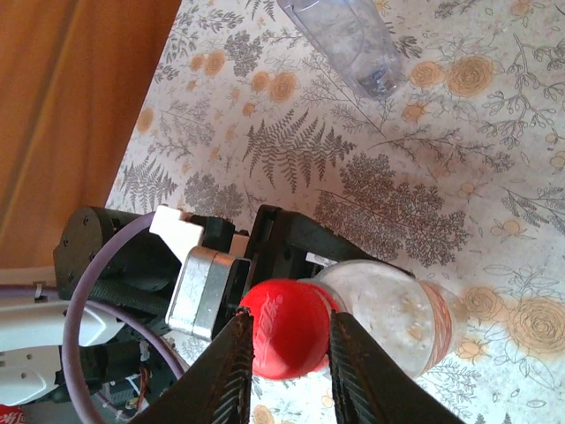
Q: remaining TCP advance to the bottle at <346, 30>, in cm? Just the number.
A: 22.7
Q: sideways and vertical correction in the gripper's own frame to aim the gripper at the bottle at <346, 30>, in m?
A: 0.045 right / 0.080 up
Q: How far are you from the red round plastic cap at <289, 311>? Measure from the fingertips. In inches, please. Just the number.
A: 0.3
